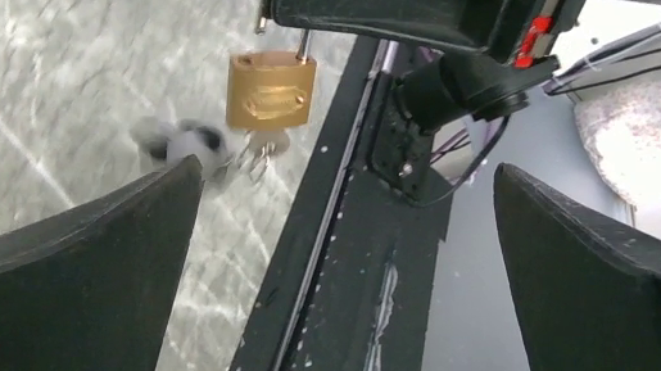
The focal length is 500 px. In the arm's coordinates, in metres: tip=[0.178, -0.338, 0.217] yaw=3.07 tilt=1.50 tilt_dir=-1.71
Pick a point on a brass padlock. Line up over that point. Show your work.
Brass padlock: at (271, 87)
Spot straight below the gripper: (119, 295)
Offset right in the picture ≈ -0.016 m, ignoring height (the point only appears right of the landing spot because of the viewpoint)
Offset up in the picture ≈ 0.038 m
Picture right, in the arm's axes = (cos(yaw), sin(yaw)) = (cos(3.07), sin(3.07)) = (-0.997, 0.072)
Picture up, in the arm's axes = (-sin(yaw), cos(yaw)) = (-0.072, -0.997)
Move = offset right × picture right + offset up × picture up = -0.016 × (-0.997, 0.072) + 0.038 × (-0.072, -0.997) = (0.013, -0.039) m
Goal = tip + move = (0.178, -0.338) + (0.013, -0.039) = (0.191, -0.377) m
Distance to move = √(0.013² + (-0.039)²) = 0.041 m
Lined up already (within 0.02 m)? 0.041 ≥ 0.02, so no
